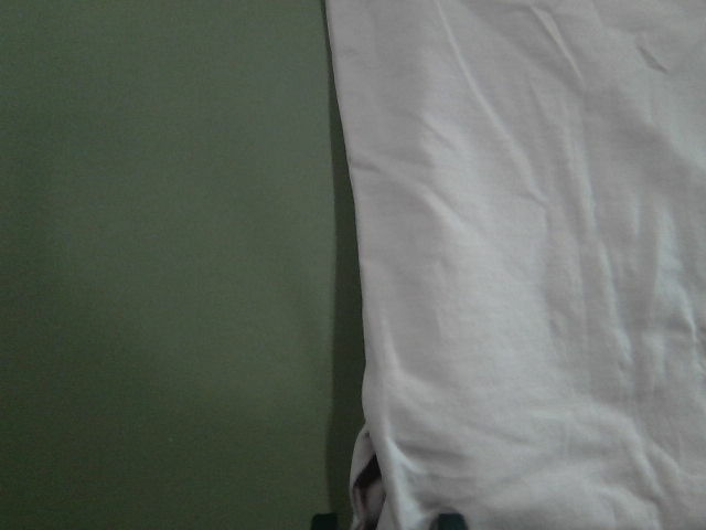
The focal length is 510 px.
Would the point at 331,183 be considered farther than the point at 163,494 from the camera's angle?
Yes

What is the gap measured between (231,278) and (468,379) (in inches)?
3.39

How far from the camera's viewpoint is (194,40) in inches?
7.26

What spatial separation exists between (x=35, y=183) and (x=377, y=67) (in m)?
0.125

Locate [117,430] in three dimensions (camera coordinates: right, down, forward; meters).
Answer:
(-0.073, 0.050, 0.159)

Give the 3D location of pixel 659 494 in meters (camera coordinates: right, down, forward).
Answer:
(0.106, 0.079, 0.177)

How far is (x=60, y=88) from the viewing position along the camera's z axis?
17.5cm

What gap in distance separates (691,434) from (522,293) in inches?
3.11

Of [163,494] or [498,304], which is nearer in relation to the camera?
[163,494]

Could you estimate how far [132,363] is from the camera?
163 mm

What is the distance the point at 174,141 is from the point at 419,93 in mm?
90

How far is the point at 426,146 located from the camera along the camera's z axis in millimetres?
187

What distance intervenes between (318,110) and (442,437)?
12.1 centimetres

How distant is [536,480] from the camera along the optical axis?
0.170 m

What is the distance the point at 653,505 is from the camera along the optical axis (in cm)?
17.7

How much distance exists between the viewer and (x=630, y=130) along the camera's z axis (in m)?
0.200

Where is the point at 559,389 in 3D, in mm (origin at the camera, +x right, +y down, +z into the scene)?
(72, 42, 179)

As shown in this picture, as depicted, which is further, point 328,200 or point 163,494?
point 328,200

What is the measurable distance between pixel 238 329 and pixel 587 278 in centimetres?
12.6

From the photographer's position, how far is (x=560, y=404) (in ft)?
0.583

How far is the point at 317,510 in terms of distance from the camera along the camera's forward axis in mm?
163
